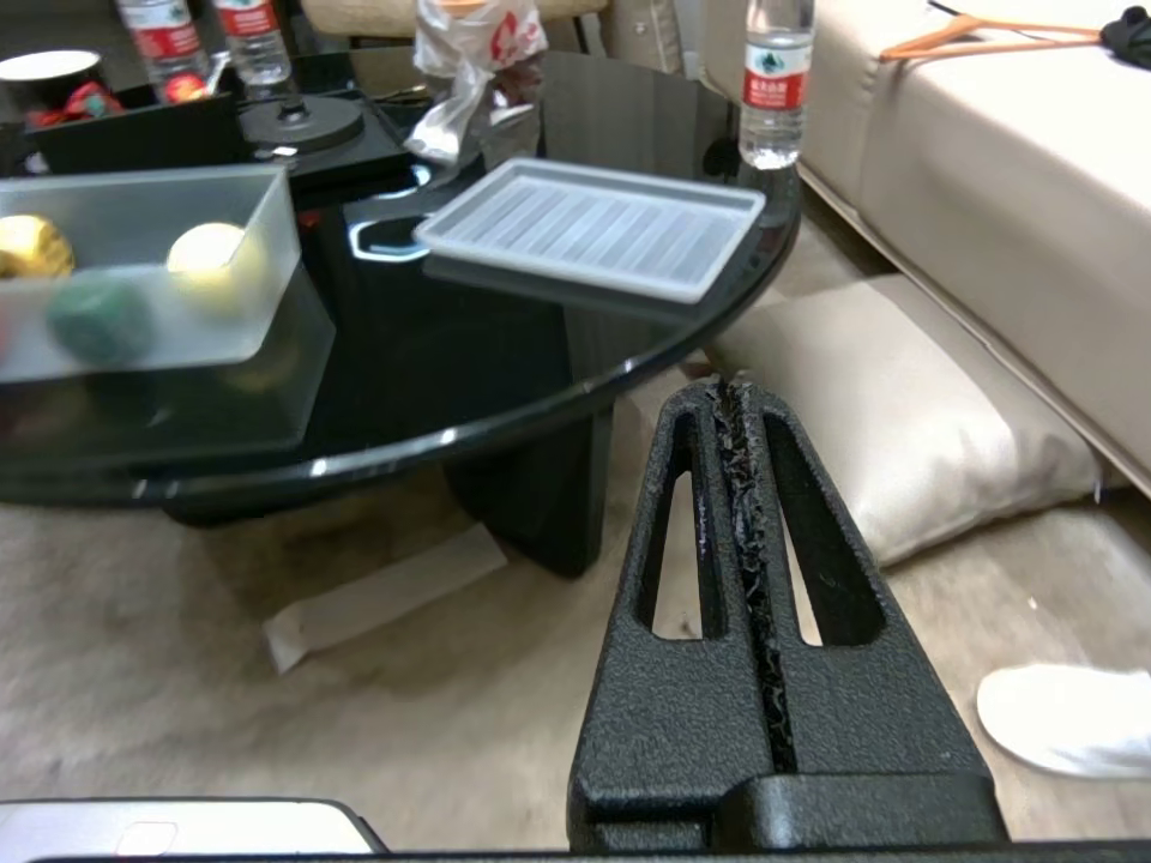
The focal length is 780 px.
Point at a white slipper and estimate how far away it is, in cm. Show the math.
Pixel: (1076, 717)
Edges: (1127, 778), (1136, 673)
Size in the image = √((1136 − 1127)² + (778 − 673)²) = 105 px
Physical size ≈ 9.8 cm
Distance = focal length × physical size / size in the image = 780 × 9.8 / 105 = 72.8 cm
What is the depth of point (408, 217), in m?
0.720
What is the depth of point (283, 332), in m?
0.579
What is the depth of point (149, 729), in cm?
77.6
